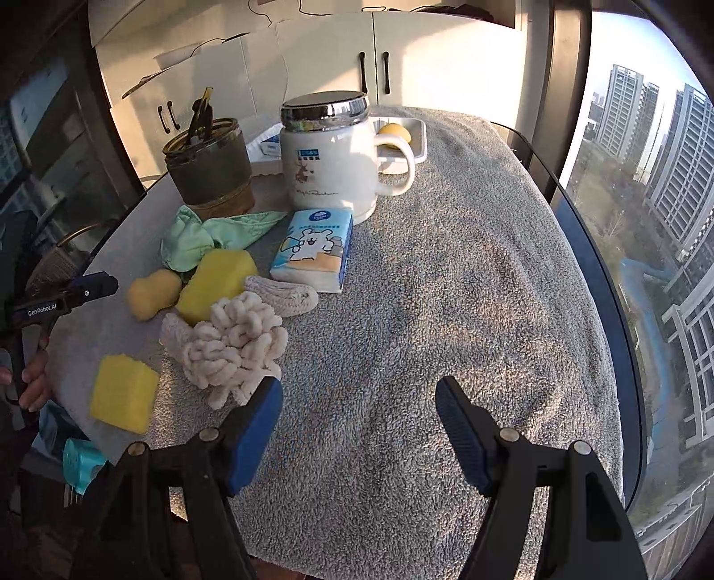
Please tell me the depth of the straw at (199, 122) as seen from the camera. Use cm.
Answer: 20
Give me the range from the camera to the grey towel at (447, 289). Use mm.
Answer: 202
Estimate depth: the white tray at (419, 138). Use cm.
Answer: 33
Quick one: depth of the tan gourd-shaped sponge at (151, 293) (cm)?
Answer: 19
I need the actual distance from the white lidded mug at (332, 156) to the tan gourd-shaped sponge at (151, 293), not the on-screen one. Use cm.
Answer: 19
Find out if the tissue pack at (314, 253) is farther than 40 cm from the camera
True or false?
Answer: false
